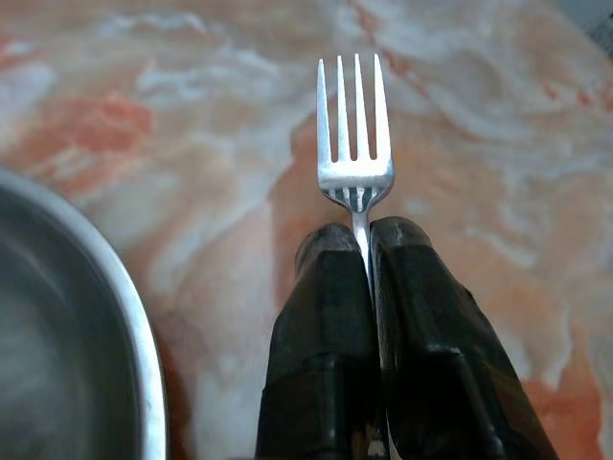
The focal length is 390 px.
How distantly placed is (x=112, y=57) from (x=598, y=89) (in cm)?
31.6

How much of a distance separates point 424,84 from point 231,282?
0.588 ft

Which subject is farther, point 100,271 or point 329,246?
point 100,271

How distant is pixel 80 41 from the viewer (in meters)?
0.22

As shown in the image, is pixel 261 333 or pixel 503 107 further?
pixel 503 107

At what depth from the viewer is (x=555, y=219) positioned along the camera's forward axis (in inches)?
7.13

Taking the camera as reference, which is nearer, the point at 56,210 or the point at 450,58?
the point at 56,210

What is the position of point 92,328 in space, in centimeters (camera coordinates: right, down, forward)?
(-6.0, 2.8, 10.6)

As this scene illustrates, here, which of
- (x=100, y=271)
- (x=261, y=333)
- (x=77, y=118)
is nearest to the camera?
(x=100, y=271)

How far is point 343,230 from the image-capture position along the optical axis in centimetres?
9.5

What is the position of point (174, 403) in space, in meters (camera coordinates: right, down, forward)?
(-0.039, 0.052, 0.114)

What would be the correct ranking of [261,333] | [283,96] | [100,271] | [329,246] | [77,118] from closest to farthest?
1. [329,246]
2. [100,271]
3. [261,333]
4. [77,118]
5. [283,96]

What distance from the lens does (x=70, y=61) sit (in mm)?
207

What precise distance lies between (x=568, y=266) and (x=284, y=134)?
0.468 ft

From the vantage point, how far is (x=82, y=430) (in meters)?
0.10

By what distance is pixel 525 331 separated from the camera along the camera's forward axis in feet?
0.47

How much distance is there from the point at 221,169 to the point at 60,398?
104mm

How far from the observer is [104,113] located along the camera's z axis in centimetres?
18.6

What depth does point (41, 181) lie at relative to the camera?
15.6 cm

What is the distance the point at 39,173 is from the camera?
15.9 cm

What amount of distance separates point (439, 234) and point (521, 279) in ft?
0.12

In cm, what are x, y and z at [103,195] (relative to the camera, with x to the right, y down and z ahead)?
(-8.3, -1.4, 15.6)

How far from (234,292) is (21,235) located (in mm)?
67
